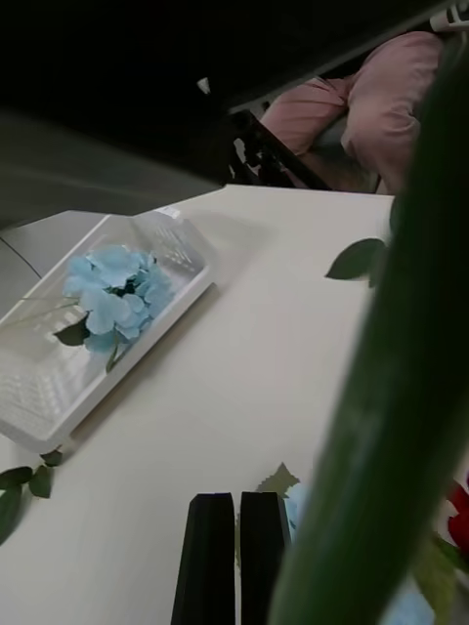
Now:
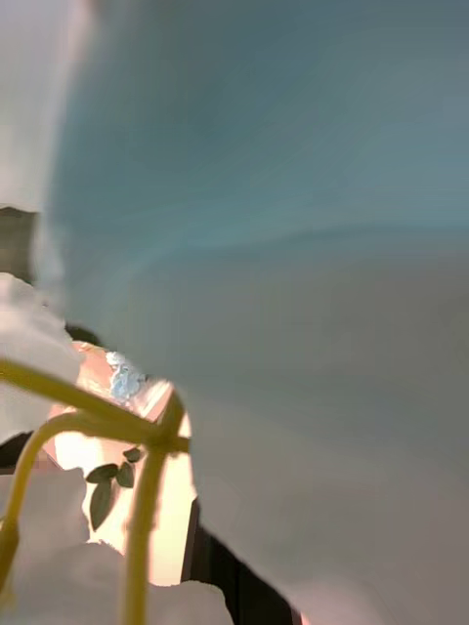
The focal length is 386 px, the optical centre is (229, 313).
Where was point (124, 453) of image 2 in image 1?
[42, 454]
